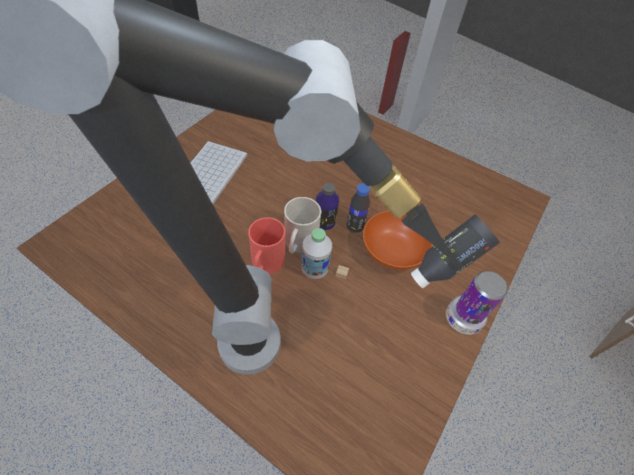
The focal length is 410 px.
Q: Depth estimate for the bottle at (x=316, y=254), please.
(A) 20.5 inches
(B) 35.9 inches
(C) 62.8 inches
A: B
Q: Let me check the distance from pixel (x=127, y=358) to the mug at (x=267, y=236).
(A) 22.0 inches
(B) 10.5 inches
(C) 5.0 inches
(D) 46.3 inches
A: D
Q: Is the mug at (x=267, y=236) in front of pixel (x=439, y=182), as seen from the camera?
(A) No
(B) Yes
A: B
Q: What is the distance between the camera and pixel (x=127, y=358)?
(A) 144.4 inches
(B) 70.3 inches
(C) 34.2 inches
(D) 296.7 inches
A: B
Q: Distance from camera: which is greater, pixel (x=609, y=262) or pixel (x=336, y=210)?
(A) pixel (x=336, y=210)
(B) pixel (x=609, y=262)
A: B
